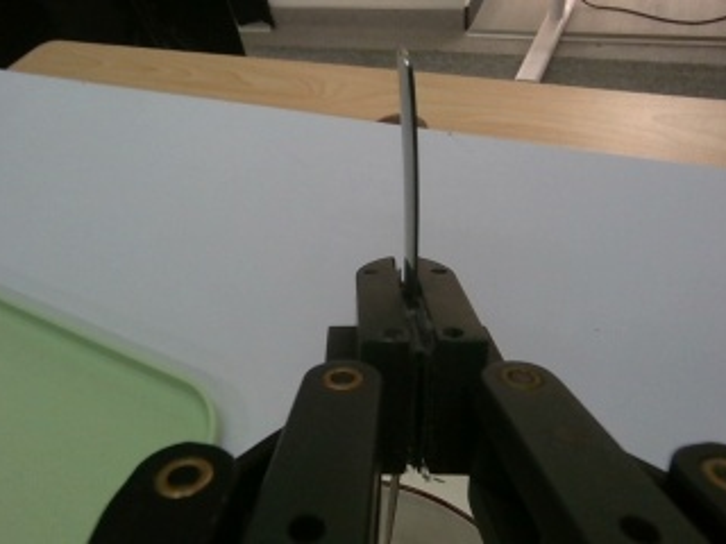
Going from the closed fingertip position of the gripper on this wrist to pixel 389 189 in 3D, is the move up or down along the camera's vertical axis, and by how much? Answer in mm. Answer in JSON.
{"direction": "up", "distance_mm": 62}

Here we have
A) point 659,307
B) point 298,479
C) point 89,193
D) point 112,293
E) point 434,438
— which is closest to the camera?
point 298,479

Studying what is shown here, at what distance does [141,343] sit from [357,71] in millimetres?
314

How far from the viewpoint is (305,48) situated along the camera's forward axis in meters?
1.74

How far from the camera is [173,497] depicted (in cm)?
5.2

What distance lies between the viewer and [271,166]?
36.7cm

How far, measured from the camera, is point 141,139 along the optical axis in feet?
1.38

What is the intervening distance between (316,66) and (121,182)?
215mm

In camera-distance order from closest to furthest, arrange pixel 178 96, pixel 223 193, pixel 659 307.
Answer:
pixel 659 307
pixel 223 193
pixel 178 96

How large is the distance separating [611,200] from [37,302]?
37.1cm

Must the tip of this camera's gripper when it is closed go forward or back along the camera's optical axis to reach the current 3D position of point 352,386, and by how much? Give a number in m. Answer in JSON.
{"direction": "back", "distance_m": 0.042}

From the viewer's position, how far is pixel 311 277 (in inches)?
11.72

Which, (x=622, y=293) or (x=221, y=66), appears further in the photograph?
(x=221, y=66)

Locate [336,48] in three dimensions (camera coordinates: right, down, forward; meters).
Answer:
(-0.091, -0.778, 1.710)

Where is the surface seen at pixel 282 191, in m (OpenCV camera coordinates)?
(-0.057, -0.057, 0.349)

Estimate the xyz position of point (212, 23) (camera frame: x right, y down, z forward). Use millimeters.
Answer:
(-411, -677, 1333)

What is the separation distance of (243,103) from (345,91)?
0.324 feet

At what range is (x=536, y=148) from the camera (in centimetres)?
32.7

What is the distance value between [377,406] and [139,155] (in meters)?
0.41

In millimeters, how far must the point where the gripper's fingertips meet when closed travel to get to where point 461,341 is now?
35

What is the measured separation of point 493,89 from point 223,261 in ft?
0.85

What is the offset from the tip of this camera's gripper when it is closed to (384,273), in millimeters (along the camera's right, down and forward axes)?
(-3, -6, 0)

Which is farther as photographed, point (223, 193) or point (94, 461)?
point (223, 193)

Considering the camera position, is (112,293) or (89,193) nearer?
(112,293)

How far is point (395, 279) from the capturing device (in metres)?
0.11

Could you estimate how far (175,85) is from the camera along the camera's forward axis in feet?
1.67

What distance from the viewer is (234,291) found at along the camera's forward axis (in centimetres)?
30.2
